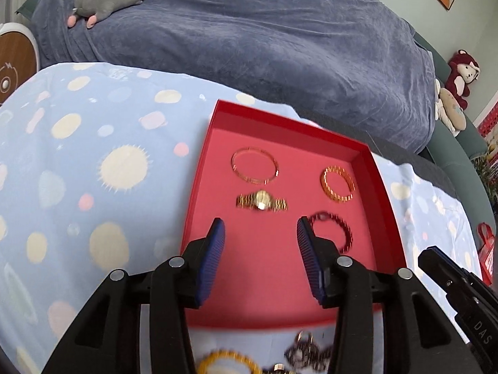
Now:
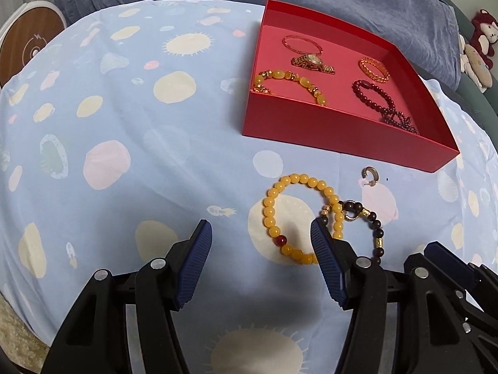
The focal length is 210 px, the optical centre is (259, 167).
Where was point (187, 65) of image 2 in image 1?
[120, 210]
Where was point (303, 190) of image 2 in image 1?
[234, 363]
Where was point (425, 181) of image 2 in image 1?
hidden
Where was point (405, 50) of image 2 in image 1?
[379, 108]
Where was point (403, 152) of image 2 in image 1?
hidden
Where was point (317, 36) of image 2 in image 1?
[276, 141]
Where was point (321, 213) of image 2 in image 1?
out of view
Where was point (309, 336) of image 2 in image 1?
out of view
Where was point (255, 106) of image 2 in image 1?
hidden
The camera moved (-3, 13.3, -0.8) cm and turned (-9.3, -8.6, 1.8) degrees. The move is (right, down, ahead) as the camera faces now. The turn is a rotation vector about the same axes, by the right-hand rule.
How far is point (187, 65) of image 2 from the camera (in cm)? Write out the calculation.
Match in image 1: (120, 210)
Lens distortion: too large to triangulate
Depth by eye ≈ 20.7 cm
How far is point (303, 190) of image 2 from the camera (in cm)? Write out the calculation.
Match in image 1: (234, 363)
Lens distortion: too large to triangulate
Depth by eye ≈ 15.8 cm
